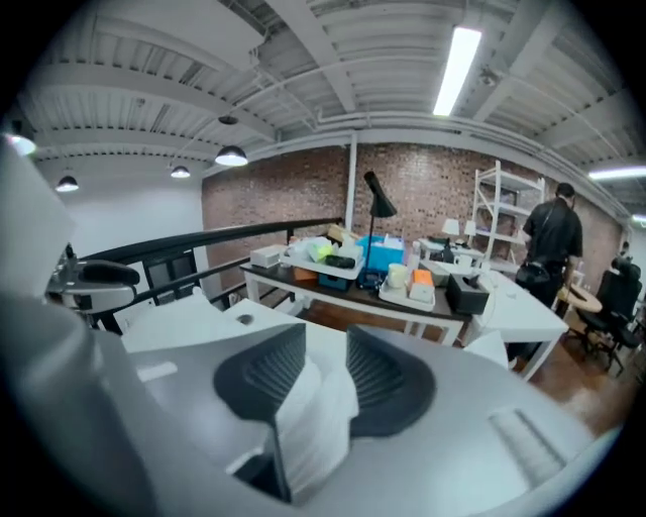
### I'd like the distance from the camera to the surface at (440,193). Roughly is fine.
About 205 centimeters.

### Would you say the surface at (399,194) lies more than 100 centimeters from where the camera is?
Yes

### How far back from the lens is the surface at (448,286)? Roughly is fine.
It's about 59 centimeters away.

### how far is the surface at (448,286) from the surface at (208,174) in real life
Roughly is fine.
Roughly 666 centimeters in a straight line.

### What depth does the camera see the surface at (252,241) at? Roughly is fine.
395 centimeters or so.

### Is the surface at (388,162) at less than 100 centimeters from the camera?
No

